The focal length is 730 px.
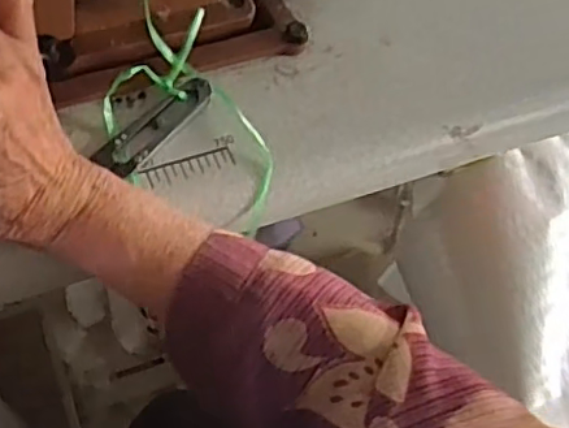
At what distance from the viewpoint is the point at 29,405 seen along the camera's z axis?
0.954 meters

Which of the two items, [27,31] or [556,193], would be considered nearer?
[27,31]

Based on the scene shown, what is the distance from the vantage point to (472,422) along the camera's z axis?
1.091 feet

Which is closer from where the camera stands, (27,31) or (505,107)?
(27,31)

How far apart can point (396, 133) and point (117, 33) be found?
17.6 centimetres

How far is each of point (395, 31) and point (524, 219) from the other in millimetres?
245

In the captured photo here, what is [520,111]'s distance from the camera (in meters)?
0.492

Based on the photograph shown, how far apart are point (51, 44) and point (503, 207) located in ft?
1.398

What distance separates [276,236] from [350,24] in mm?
502

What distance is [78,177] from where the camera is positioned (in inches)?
13.68

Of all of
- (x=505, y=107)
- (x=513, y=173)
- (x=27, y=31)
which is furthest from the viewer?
(x=513, y=173)

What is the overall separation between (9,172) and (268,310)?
13.6cm

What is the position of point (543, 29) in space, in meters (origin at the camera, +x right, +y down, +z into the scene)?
(0.164, -0.121, 0.521)

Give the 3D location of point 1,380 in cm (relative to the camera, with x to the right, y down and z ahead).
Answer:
(-38.2, 22.6, 93.9)

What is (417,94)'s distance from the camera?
47.5 cm

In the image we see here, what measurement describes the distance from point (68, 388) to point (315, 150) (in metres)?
0.691

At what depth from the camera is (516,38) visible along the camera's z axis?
1.684 feet

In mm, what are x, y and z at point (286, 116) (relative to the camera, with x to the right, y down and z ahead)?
(-1, -58, 440)

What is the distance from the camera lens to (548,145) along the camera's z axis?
70.6 cm

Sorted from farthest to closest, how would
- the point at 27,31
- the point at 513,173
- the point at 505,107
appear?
the point at 513,173, the point at 505,107, the point at 27,31

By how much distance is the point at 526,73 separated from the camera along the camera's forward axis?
1.649 ft

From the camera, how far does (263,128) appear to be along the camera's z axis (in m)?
0.431
